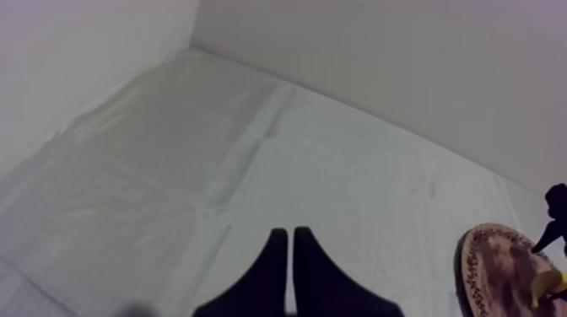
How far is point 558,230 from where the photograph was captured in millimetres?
313

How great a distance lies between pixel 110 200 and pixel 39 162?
0.12 metres

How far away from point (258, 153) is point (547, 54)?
2.161 ft

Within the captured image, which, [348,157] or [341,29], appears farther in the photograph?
[341,29]

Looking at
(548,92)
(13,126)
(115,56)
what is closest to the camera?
(13,126)

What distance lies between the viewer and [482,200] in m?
0.55

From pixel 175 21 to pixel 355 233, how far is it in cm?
51.4

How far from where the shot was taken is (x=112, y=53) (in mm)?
446

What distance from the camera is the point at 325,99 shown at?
64.1 cm

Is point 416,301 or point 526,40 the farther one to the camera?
point 526,40

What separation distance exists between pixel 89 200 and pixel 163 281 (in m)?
0.13

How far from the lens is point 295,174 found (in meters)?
0.45

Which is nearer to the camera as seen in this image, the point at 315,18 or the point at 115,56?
the point at 115,56

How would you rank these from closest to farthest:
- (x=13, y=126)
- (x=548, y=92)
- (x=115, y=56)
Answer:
(x=13, y=126), (x=115, y=56), (x=548, y=92)

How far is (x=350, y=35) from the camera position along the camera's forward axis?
59.6 cm

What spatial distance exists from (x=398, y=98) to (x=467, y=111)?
0.530 ft

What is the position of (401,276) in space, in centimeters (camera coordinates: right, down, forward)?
(14.1, 13.8, 35.6)

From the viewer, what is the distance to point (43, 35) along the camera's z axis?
29.4 cm

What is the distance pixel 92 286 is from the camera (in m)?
0.24

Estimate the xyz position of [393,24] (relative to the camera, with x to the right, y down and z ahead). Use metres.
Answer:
(0.213, -0.264, 0.567)

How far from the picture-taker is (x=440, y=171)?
1.893 feet

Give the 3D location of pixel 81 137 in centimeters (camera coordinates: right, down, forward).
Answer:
(-27.6, -3.2, 38.3)

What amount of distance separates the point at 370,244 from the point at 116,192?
1.013 ft
